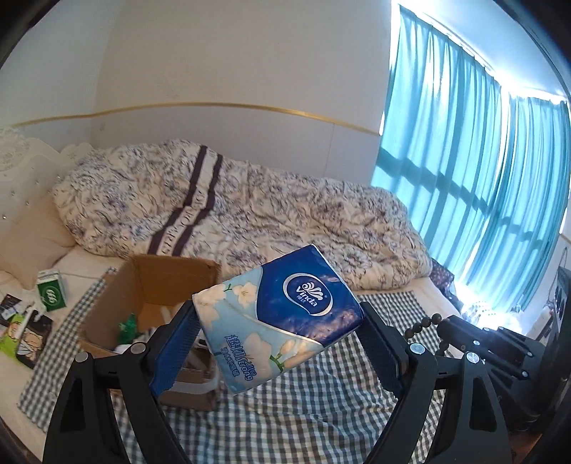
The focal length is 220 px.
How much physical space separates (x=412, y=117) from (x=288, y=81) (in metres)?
0.89

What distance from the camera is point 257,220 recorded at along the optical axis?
2.737ft

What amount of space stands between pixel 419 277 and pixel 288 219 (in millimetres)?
584

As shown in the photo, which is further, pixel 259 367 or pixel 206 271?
pixel 206 271

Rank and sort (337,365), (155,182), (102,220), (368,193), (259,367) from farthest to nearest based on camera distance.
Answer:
1. (368,193)
2. (155,182)
3. (102,220)
4. (337,365)
5. (259,367)

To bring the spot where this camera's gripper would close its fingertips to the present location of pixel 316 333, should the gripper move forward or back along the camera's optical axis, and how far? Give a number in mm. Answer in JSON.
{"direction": "back", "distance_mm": 49}

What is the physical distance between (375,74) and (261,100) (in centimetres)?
75.0

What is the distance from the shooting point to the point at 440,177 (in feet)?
4.41

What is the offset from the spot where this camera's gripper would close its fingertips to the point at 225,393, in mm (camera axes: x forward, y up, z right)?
(184, -226, -90)

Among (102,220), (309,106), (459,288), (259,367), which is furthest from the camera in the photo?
(459,288)

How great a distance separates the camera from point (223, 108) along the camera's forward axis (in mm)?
1060

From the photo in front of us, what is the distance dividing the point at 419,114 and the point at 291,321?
1735 millimetres

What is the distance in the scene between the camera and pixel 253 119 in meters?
1.10

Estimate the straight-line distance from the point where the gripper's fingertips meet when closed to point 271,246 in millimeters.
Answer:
555

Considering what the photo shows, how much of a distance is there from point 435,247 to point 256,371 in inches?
86.63

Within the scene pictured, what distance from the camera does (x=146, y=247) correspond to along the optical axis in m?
0.58

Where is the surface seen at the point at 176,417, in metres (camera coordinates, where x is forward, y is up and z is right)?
(0.256, -0.291, -0.169)

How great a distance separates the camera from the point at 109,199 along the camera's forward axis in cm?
63.2

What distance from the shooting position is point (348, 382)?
37.2 cm

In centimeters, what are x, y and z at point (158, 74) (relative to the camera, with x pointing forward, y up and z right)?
(91.6, 107.3, -74.5)

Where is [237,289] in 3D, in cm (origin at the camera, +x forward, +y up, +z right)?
(8.8, -1.8, -1.6)

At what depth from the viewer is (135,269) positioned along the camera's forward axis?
16.75 inches

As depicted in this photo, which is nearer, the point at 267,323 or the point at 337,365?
the point at 267,323

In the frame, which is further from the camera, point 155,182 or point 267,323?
point 155,182

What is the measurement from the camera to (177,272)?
44.8cm

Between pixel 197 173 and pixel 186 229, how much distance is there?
0.898 feet

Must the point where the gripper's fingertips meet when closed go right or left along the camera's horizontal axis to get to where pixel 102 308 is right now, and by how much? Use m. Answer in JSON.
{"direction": "left", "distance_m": 0.309}
